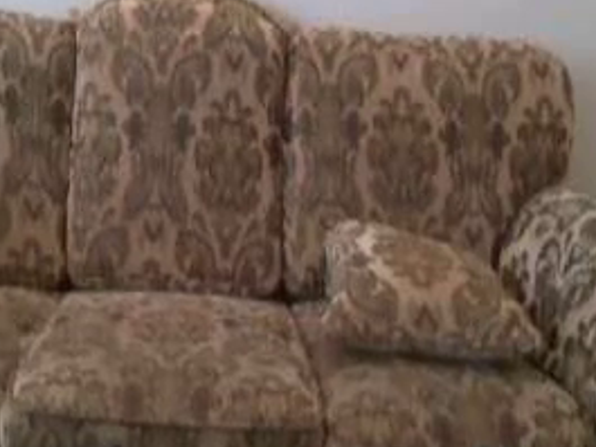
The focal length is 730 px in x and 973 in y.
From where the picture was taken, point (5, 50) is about 173 centimeters away.
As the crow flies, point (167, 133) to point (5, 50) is 42 centimeters.
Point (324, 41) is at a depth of 185 centimeters.
